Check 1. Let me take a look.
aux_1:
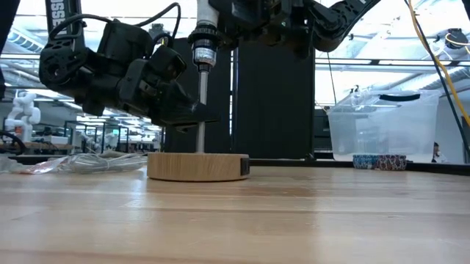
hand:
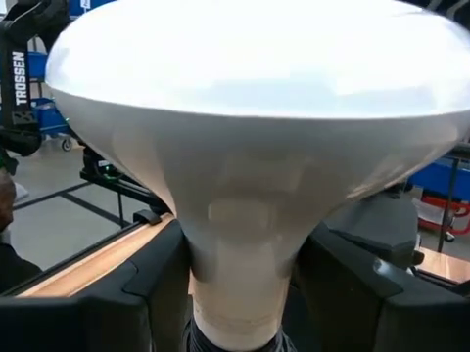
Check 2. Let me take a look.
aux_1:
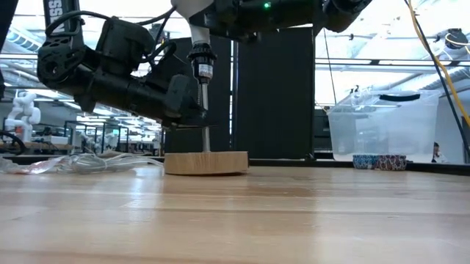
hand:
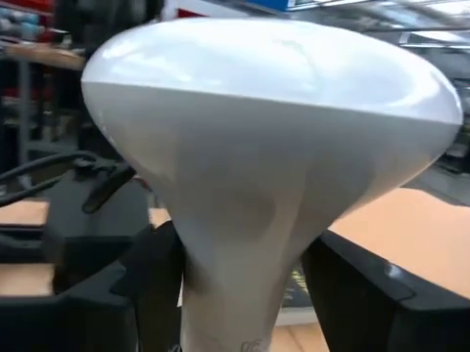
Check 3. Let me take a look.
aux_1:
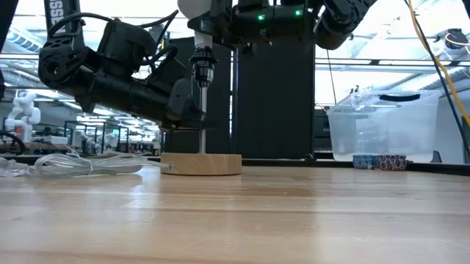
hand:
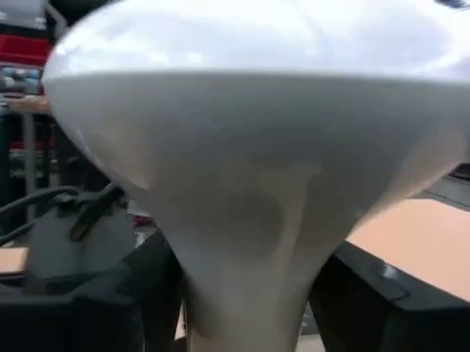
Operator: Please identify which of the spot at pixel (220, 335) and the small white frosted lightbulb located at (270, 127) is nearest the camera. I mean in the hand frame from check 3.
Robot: the small white frosted lightbulb located at (270, 127)
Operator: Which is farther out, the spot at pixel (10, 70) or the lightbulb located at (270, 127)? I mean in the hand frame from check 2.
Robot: the spot at pixel (10, 70)
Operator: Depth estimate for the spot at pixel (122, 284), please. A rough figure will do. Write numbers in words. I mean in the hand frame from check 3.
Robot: sixty-one millimetres
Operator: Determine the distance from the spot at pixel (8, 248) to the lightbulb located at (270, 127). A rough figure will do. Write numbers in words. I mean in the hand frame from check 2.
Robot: four hundred eighty-six millimetres
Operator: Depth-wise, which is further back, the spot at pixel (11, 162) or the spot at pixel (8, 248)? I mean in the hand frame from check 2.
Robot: the spot at pixel (11, 162)
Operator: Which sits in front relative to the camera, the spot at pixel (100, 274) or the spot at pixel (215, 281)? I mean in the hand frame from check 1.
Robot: the spot at pixel (215, 281)
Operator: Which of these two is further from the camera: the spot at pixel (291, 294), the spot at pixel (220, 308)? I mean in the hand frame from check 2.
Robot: the spot at pixel (291, 294)
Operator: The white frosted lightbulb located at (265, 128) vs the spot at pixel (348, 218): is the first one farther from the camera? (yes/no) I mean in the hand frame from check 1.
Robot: no
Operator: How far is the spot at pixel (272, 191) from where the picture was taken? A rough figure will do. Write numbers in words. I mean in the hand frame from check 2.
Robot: sixty-seven millimetres
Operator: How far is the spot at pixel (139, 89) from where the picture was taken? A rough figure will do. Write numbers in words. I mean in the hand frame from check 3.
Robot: fifty-one millimetres
